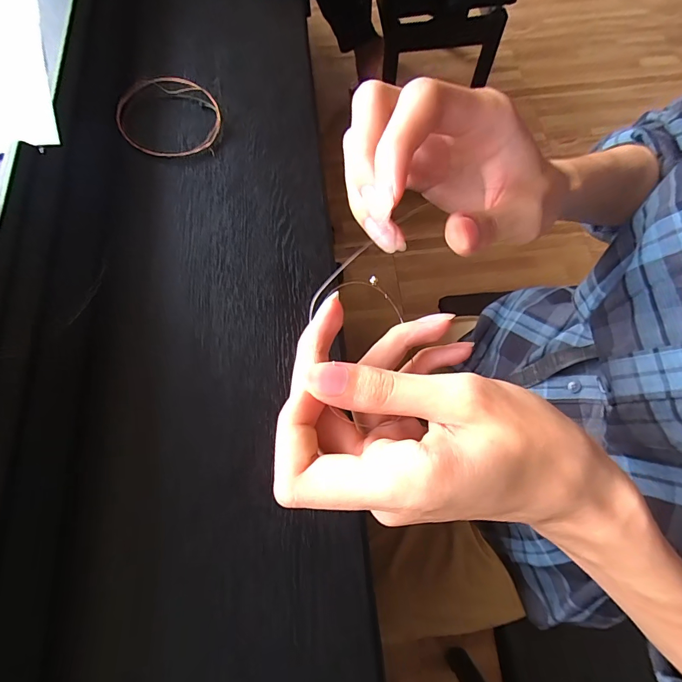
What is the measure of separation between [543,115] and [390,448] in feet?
5.239

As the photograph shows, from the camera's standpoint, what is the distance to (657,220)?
0.791 ft

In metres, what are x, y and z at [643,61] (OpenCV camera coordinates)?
(1.107, -1.024, 1.417)

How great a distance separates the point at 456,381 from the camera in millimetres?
149

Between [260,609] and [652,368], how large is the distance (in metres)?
0.288

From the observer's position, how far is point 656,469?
0.262 meters

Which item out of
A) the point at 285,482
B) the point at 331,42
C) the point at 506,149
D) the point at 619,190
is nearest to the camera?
the point at 285,482

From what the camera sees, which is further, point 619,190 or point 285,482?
point 619,190

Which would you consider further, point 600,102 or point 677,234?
point 600,102

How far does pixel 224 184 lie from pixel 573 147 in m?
1.361

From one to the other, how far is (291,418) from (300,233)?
0.813ft

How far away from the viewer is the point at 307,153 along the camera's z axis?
0.395 metres

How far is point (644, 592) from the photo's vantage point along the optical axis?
0.173 m

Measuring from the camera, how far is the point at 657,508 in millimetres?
258

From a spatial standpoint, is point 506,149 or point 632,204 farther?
point 632,204

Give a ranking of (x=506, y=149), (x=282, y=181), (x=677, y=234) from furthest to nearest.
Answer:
(x=282, y=181), (x=677, y=234), (x=506, y=149)

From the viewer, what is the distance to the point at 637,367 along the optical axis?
0.797 ft

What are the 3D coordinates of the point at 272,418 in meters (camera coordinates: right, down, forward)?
(-0.052, 0.059, 0.295)

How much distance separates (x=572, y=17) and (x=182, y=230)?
1964 millimetres

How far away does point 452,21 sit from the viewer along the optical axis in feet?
3.241

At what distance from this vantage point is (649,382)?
23.8 cm

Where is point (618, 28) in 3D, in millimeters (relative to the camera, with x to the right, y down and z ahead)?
(1063, -1198, 1482)

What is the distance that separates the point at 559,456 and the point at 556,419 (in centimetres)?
1.4
